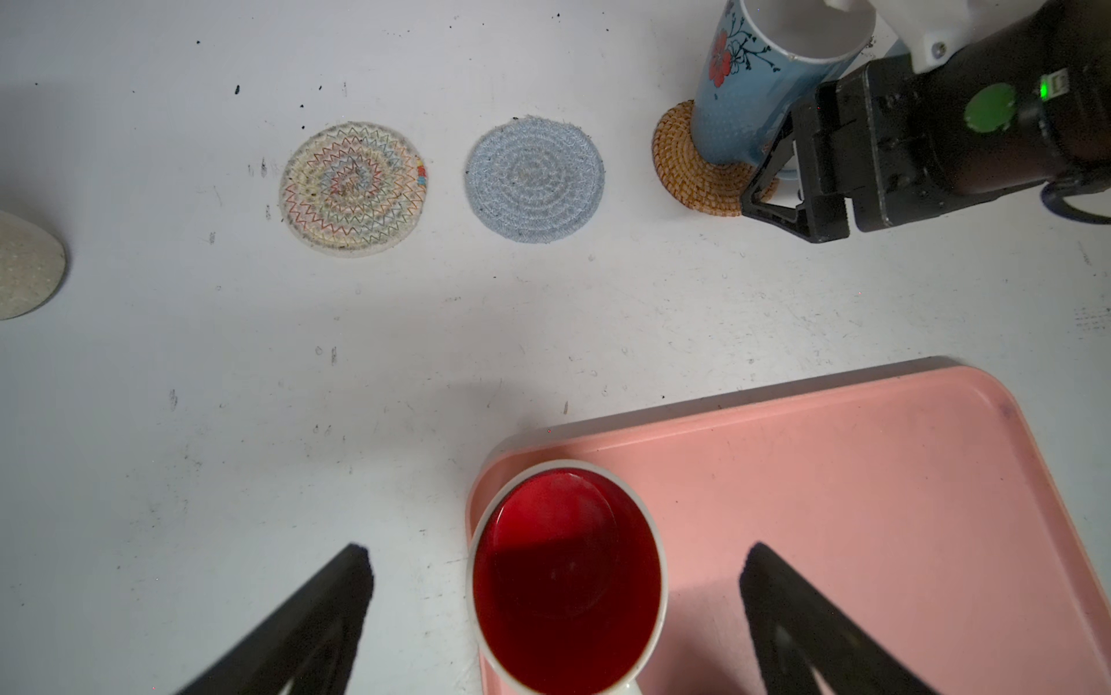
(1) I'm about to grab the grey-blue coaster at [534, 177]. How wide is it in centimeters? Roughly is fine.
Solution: 11
